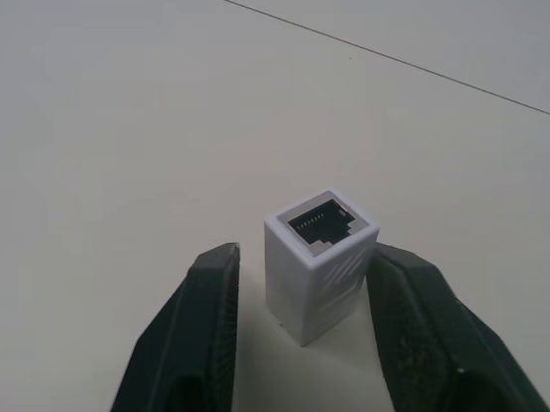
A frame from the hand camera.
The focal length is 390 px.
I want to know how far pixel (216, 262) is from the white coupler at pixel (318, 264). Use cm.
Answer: About 2.1 centimeters apart.
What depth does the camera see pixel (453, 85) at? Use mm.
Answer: I'd estimate 197 millimeters.
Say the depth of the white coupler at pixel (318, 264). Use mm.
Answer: About 76 millimeters.
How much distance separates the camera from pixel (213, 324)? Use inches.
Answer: 2.5 inches.
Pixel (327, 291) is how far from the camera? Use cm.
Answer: It's about 8.7 centimeters away.
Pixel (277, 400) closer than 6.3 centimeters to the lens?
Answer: nope
